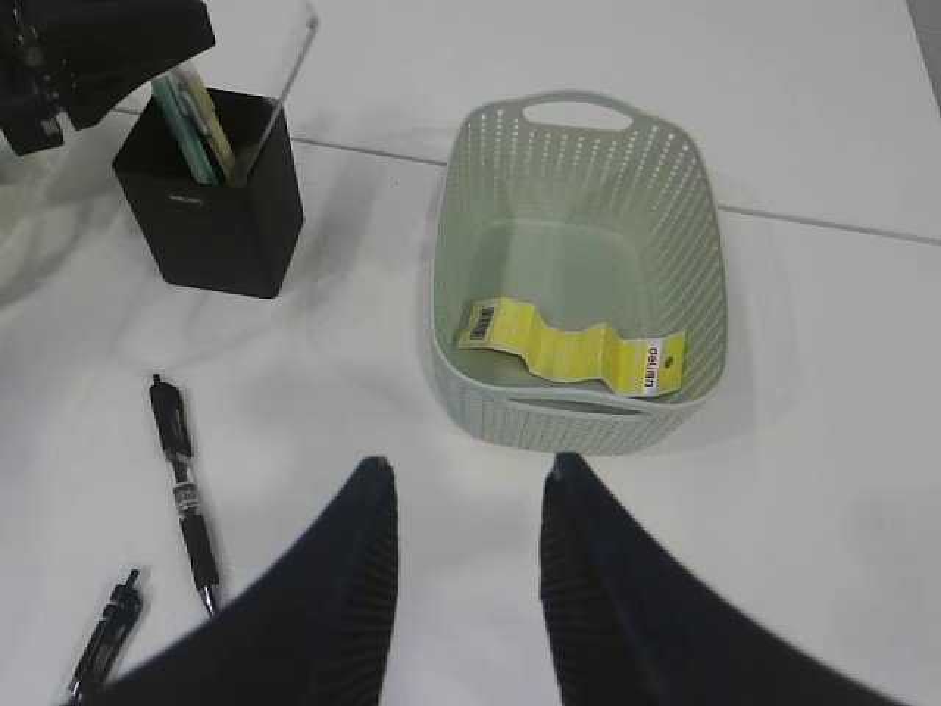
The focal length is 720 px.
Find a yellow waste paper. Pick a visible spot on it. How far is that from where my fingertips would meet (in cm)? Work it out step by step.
Where the fingertips would meet: pixel (466, 475), depth ≈ 12.1 cm
Yellow waste paper: pixel (641, 366), depth ≈ 43.8 cm
Forward = object depth - fingertip depth = 43.8 - 12.1 = 31.7 cm
Right of the fingertips ≈ 10.3 cm
Down from the fingertips ≈ 0.1 cm
Distance = √(forward² + right² + down²) = √(31.7² + 10.3² + 0.1²) = 33.3 cm
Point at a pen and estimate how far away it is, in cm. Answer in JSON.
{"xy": [165, 396], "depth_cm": 41.5}
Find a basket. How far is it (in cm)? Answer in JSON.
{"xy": [577, 221], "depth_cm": 51.2}
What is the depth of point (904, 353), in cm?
46.9
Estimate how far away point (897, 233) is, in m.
0.529
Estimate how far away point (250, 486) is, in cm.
39.7
